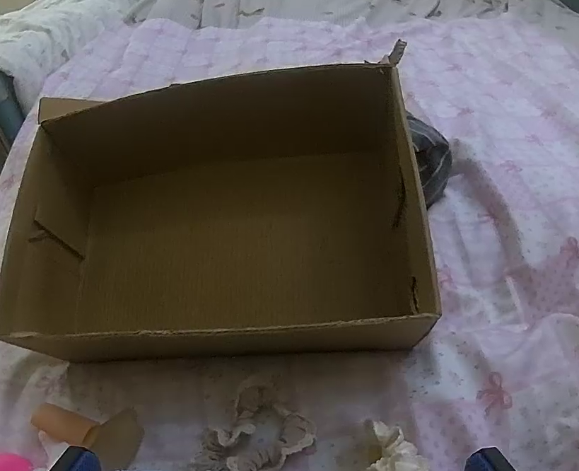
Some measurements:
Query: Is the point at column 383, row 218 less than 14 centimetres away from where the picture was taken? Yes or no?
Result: no
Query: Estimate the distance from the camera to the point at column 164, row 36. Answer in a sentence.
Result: Measured from the camera, the point at column 164, row 36 is 87.1 centimetres away.
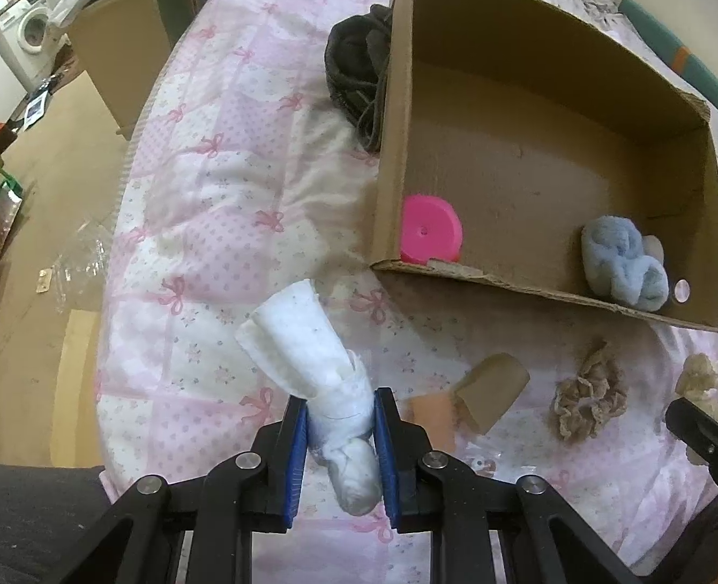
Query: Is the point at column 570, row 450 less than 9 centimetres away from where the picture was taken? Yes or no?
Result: no
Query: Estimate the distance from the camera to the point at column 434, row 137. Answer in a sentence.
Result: Measured from the camera, the point at column 434, row 137 is 21.9 centimetres away.
